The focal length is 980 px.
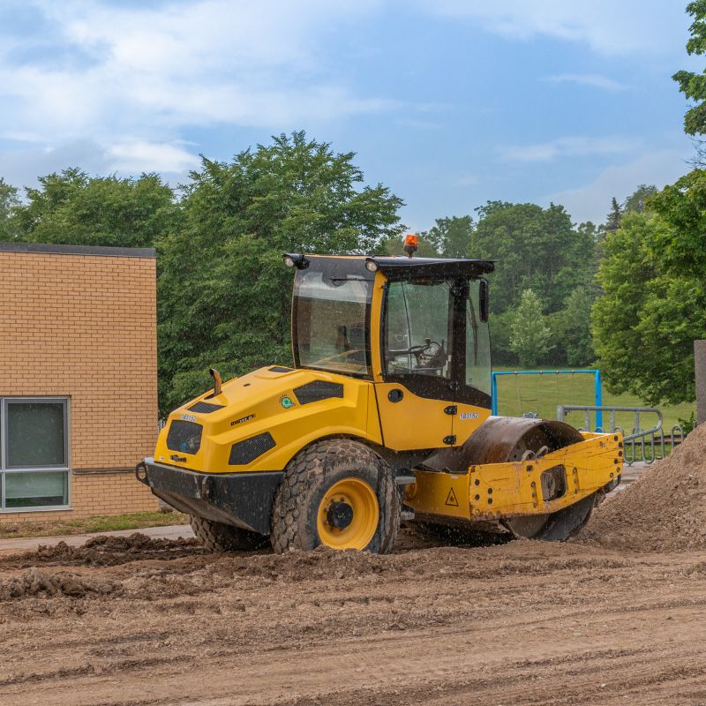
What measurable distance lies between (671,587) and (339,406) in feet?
10.4

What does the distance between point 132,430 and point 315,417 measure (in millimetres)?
7793

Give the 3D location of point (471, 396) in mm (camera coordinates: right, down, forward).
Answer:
(1163, 428, 9594)

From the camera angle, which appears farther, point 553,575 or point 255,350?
point 255,350

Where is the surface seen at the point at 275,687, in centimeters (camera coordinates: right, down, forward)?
(-42, 182, 531)

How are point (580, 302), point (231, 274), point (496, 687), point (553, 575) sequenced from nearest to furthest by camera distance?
point (496, 687) < point (553, 575) < point (231, 274) < point (580, 302)

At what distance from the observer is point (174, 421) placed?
9086 millimetres

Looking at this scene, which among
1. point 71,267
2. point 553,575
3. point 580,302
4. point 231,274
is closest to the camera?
point 553,575

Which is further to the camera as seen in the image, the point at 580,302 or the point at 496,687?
the point at 580,302

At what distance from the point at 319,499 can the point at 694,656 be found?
11.5 ft

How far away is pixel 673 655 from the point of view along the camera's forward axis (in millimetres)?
5895

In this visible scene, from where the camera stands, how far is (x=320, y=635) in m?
6.28

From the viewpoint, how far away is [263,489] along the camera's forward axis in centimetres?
841

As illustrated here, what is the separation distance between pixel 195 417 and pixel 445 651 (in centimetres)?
357

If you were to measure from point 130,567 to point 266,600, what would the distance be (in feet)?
7.10

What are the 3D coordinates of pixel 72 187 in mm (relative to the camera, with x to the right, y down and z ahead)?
(-12106, -7149, 42312)

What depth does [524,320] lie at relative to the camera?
76438mm

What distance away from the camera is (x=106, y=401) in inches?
614

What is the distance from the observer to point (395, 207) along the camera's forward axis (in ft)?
96.7

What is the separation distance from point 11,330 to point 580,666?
38.3 feet

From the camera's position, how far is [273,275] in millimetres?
25266

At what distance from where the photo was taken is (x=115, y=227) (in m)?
37.0

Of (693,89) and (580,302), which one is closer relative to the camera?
(693,89)
